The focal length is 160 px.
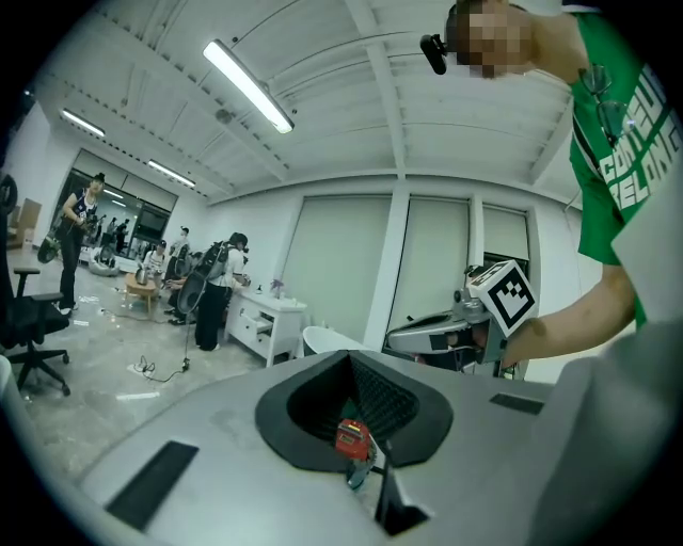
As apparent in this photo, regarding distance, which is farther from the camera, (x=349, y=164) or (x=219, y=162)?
(x=219, y=162)

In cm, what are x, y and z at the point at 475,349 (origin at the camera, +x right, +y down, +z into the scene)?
(16.3, 9.6, 15.8)

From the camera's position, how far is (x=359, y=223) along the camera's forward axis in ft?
7.31

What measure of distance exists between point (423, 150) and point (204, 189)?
17.397ft

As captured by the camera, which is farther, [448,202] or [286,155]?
[286,155]

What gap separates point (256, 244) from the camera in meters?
2.70

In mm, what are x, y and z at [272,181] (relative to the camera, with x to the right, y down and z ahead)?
(-1395, -1758, 2730)

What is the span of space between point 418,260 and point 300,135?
223.7cm

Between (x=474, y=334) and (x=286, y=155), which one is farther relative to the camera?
(x=286, y=155)

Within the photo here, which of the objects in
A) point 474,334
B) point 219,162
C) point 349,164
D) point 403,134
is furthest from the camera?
point 219,162

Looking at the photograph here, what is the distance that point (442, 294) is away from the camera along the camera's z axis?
1.69 metres

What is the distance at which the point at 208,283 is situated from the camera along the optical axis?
1423 mm

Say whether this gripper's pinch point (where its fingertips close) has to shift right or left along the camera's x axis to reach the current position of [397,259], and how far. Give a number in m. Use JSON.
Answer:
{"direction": "right", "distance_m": 0.597}

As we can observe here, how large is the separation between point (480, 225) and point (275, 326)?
253.5 cm

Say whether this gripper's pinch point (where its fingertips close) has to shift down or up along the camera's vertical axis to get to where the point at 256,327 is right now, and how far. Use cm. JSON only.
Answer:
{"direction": "down", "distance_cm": 50.3}

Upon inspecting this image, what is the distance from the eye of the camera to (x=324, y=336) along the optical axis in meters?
1.56

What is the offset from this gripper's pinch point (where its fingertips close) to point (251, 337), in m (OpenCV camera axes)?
(-0.975, 0.621, 1.358)

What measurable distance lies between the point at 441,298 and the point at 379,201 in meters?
1.54

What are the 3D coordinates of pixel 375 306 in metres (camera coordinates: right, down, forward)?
(0.341, 0.387, 1.784)

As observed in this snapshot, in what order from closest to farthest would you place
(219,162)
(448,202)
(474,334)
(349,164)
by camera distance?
(474,334), (448,202), (349,164), (219,162)

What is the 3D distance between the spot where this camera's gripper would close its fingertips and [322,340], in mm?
1548

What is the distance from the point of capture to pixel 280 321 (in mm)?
1663

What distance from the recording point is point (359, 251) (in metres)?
2.14

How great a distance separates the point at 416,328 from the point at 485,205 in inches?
95.27

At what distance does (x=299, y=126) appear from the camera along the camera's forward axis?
1.56 meters

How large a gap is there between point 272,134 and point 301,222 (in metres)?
1.42

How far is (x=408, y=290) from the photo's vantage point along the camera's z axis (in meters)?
1.84
